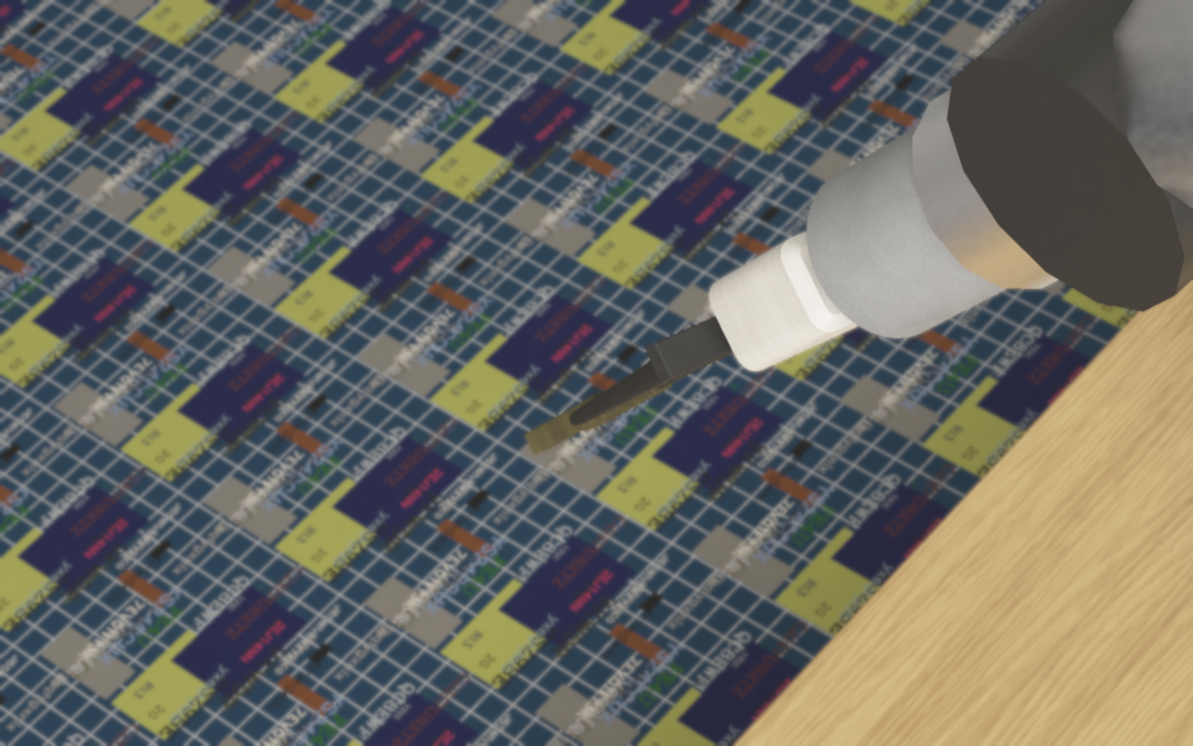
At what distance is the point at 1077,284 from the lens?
2.939 ft

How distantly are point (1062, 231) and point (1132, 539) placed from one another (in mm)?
610

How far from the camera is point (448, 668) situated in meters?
2.307

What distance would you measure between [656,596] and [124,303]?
0.504 m

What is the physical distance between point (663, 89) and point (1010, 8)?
265 mm

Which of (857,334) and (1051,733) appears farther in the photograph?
(857,334)

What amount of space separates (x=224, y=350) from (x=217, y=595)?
0.734 ft

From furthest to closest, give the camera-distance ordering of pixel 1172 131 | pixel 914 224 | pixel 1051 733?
pixel 1051 733 → pixel 914 224 → pixel 1172 131

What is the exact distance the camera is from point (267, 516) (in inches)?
95.25

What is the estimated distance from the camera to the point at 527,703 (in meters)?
2.277

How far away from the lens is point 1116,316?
7.904 ft

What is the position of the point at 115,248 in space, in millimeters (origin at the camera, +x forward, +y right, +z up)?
(2617, -357, 92)

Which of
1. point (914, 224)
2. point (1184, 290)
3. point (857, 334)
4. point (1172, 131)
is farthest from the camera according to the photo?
point (857, 334)

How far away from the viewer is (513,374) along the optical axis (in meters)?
2.467

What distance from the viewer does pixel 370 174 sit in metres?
2.623

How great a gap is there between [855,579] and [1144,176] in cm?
147.0

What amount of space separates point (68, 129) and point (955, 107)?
6.220 ft

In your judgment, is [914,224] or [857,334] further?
[857,334]

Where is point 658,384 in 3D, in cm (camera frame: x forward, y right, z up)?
(104.1, 1.8, -0.3)

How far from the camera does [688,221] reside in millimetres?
2536

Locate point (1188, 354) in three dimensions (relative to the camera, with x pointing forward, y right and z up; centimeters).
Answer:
(153.7, 25.8, 0.8)

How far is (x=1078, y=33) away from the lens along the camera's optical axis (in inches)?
33.51

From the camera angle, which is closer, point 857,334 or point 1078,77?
point 1078,77
